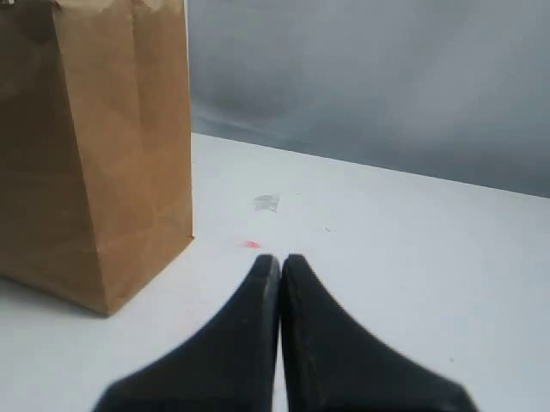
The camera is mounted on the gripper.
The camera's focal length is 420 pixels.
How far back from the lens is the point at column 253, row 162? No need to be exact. The depth is 71 cm.
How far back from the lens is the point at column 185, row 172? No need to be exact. The depth is 46 cm.
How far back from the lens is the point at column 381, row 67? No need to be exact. The depth is 76 cm.
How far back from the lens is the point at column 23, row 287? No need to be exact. The depth is 42 cm.
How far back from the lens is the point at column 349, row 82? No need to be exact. The depth is 79 cm.
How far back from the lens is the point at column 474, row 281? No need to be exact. The depth is 47 cm.
